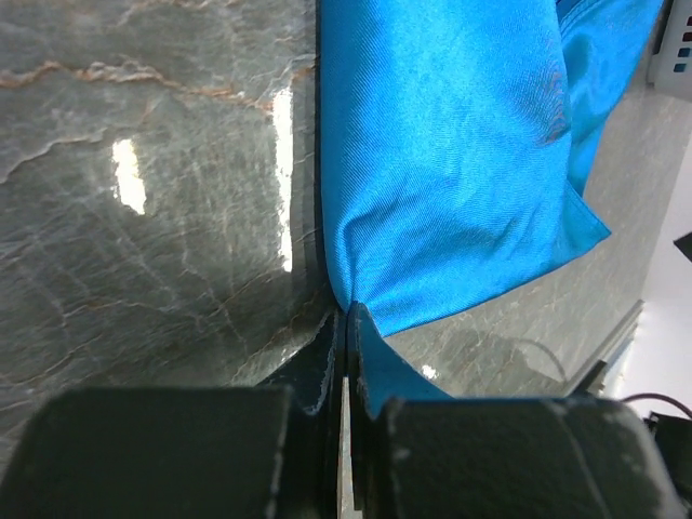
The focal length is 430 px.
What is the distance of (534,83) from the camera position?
0.576 feet

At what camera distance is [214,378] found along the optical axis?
124 mm

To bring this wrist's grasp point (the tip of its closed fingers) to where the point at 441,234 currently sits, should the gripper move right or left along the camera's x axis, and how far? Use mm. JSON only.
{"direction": "right", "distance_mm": 38}

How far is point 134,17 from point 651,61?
1.318 feet

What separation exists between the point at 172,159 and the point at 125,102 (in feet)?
0.05

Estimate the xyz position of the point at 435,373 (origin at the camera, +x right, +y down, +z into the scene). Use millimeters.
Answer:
(44, 60, 225)

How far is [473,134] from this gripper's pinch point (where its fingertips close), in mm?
86

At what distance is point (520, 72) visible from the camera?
0.17 meters

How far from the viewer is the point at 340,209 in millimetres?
131

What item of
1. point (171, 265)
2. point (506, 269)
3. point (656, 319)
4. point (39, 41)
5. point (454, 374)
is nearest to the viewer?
point (39, 41)

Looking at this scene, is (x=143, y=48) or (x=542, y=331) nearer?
(x=143, y=48)

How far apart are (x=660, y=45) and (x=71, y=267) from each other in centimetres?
43.3

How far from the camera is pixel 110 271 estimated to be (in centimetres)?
9.5

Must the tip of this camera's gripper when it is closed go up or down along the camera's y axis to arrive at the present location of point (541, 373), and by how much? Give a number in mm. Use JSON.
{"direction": "down", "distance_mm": 81}

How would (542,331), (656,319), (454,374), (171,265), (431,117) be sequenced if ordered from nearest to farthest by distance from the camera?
(171,265)
(431,117)
(454,374)
(542,331)
(656,319)

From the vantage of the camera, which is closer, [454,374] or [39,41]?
[39,41]

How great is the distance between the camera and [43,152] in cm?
8.0

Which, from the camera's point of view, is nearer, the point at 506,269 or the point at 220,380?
the point at 220,380

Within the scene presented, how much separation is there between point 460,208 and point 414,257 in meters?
0.03

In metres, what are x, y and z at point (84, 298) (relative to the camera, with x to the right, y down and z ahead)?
(-0.059, 0.008, 0.092)

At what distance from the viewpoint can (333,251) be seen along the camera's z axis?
0.14 metres

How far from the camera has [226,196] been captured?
0.11 meters

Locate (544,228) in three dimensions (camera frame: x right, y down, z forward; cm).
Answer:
(10.3, -1.7, 22.5)

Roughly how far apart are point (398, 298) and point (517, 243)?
0.283ft

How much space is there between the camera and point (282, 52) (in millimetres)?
109

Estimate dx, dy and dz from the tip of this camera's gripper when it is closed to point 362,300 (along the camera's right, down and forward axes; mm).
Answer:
(5, -5, 1)

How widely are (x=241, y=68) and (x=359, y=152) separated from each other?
0.04 meters
